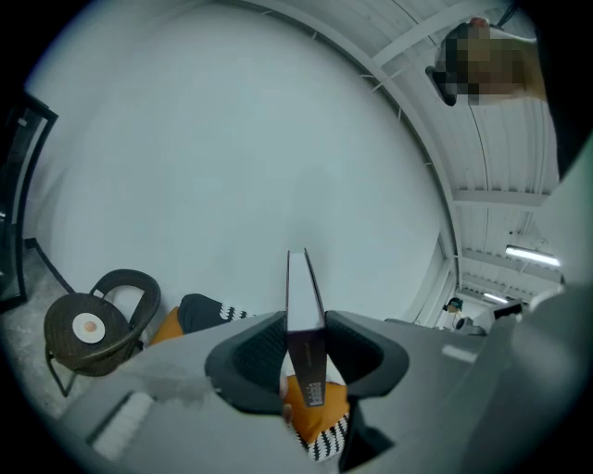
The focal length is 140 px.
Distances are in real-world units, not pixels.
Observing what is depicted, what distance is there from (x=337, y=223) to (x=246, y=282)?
1.950 ft

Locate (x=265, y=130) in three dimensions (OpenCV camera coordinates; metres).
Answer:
(-0.178, -0.549, 0.589)

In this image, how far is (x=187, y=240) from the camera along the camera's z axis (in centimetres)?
52.1

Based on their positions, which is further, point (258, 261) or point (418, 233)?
point (418, 233)

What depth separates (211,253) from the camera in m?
0.568

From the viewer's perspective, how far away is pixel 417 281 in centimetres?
142.3

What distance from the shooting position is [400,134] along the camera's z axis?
3.248 feet

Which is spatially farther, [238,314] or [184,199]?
[238,314]

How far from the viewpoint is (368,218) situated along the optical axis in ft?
2.965

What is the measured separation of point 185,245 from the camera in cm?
52.0

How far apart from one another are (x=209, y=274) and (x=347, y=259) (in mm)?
786

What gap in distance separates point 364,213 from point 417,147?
1236mm

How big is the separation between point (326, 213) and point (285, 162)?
34.9 cm

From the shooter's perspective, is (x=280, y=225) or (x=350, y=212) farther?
(x=350, y=212)

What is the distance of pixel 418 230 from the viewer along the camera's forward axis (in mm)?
1235

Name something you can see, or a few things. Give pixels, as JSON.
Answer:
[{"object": "book", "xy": [299, 289]}]

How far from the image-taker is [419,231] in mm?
1248

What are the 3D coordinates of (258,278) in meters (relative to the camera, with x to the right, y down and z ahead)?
(-0.212, 0.195, 0.663)
